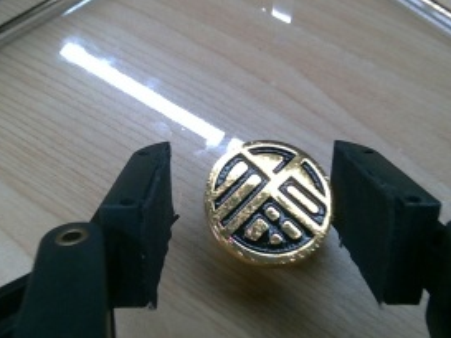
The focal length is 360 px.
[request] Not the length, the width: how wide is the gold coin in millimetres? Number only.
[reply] 31
